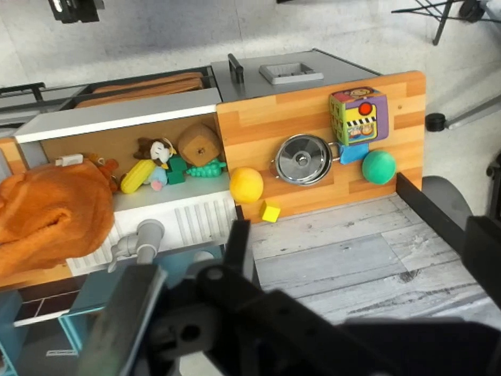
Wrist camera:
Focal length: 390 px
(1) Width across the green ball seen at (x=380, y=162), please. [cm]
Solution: Approximately 6.2 cm.
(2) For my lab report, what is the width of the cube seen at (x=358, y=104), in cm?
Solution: I'd put it at 10.2 cm.
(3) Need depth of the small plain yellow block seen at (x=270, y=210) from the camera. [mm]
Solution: It's about 756 mm away.
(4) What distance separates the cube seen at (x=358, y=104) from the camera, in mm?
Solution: It's 667 mm away.
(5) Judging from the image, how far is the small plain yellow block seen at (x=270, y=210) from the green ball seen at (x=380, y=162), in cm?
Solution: Best guess: 22.7 cm.
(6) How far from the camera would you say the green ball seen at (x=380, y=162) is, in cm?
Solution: 73.3 cm or so.
